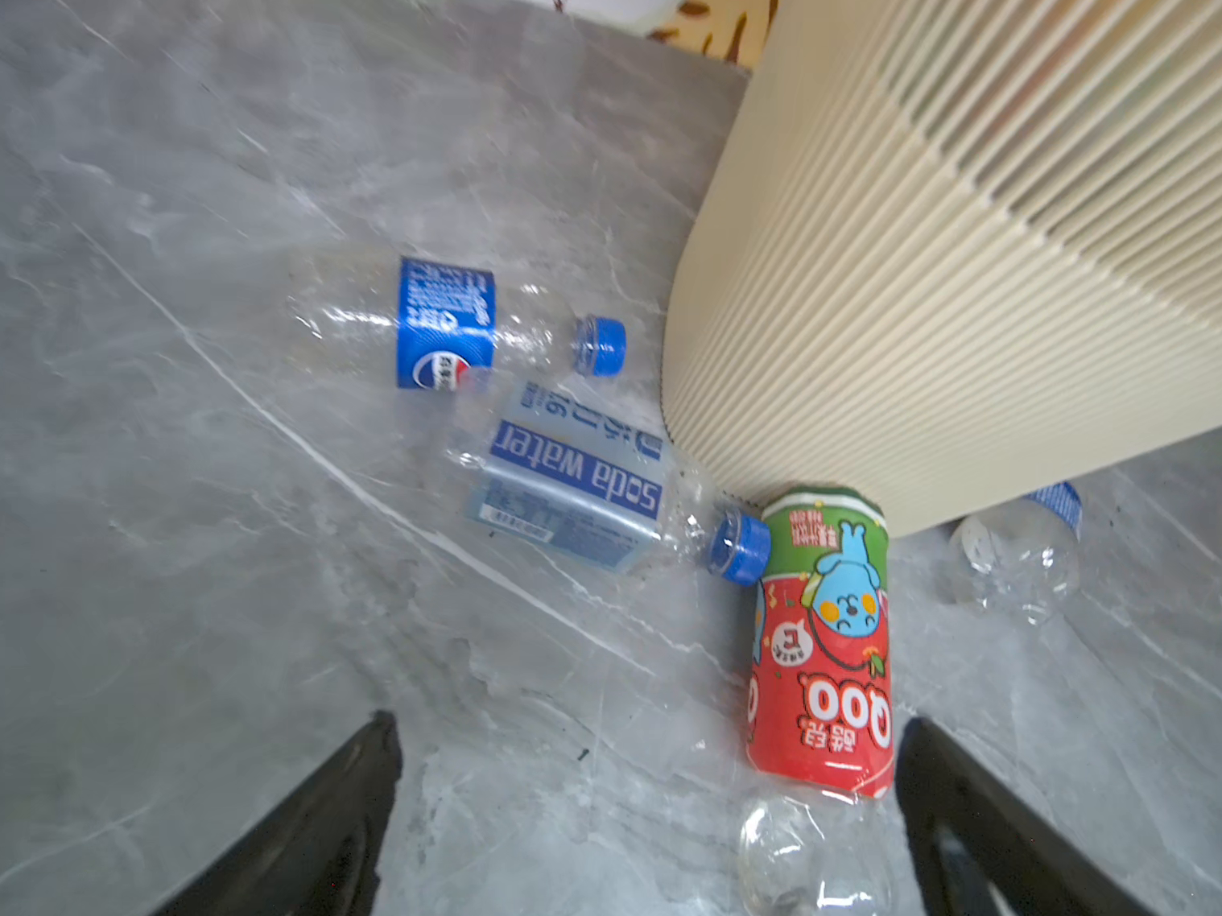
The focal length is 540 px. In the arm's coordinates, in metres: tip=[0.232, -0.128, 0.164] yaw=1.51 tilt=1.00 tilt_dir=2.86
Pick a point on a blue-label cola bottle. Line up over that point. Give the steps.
Blue-label cola bottle: pixel (388, 317)
Going straight down, the gripper lands at: (517, 765)
Offset right in the image ≈ -0.078 m
Offset up in the image ≈ 0.158 m
Image right, in the arm's axes = (cos(yaw), sin(yaw)) = (cos(1.51), sin(1.51)) = (0.061, 0.998)
Image up, in the arm's axes = (-sin(yaw), cos(yaw)) = (-0.998, 0.061)
Move = offset right × image right + offset up × image up = -0.078 × (0.061, 0.998) + 0.158 × (-0.998, 0.061) = (-0.162, -0.068) m
Target = tip + move = (0.232, -0.128) + (-0.162, -0.068) = (0.070, -0.196) m
Length of the move = √((-0.162)² + (-0.068)²) = 0.176 m
Already lined up (within 0.02 m)? 0.176 ≥ 0.02, so no
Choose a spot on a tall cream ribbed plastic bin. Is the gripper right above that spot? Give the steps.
Tall cream ribbed plastic bin: pixel (1059, 229)
Going straight down, the gripper lands at: (517, 765)
Offset right in the image ≈ 0.098 m
Offset up in the image ≈ 0.111 m
Image right, in the arm's axes = (cos(yaw), sin(yaw)) = (cos(1.51), sin(1.51)) = (0.061, 0.998)
Image up, in the arm's axes = (-sin(yaw), cos(yaw)) = (-0.998, 0.061)
Move = offset right × image right + offset up × image up = 0.098 × (0.061, 0.998) + 0.111 × (-0.998, 0.061) = (-0.105, 0.105) m
Target = tip + move = (0.232, -0.128) + (-0.105, 0.105) = (0.127, -0.023) m
Length of the move = √((-0.105)² + 0.105²) = 0.148 m
Lined up (within 0.02 m)? 0.148 ≥ 0.02, so no
